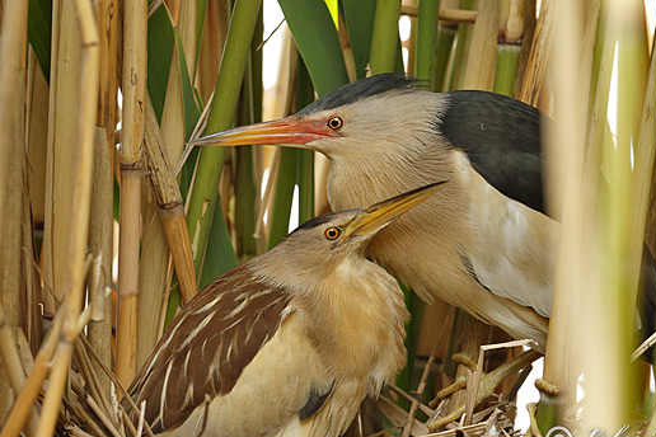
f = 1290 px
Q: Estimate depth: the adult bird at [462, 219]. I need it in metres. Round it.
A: It's 0.60m away.
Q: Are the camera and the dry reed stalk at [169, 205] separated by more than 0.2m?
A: yep
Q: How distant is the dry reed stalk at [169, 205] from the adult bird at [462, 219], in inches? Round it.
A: Close to 5in.
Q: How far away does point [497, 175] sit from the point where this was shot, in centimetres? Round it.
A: Estimated at 60cm.
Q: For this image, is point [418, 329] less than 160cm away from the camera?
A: yep
